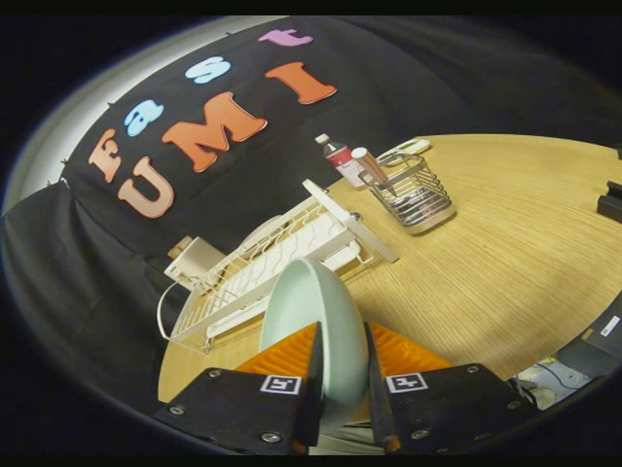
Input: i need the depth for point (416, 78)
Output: 63.2 centimetres
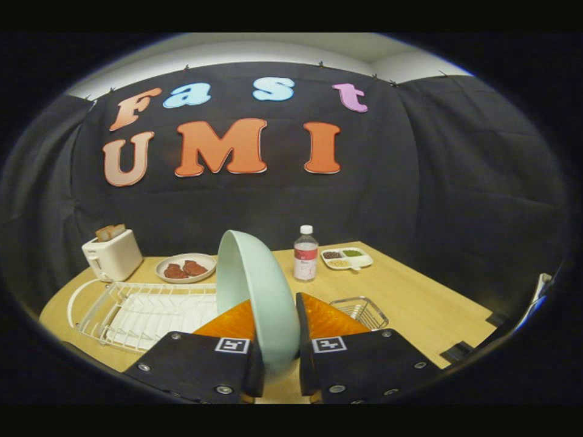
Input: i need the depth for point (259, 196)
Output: 72.6 centimetres
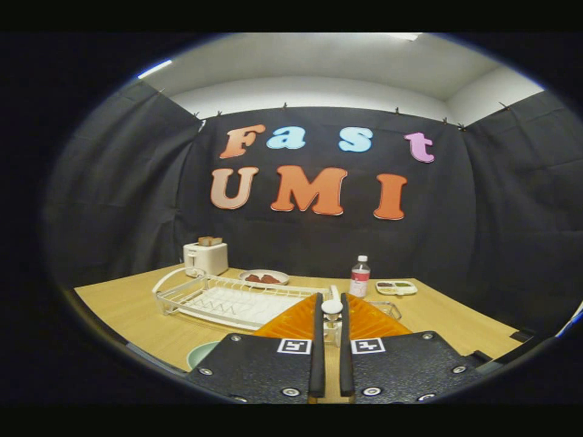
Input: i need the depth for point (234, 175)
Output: 102.2 centimetres
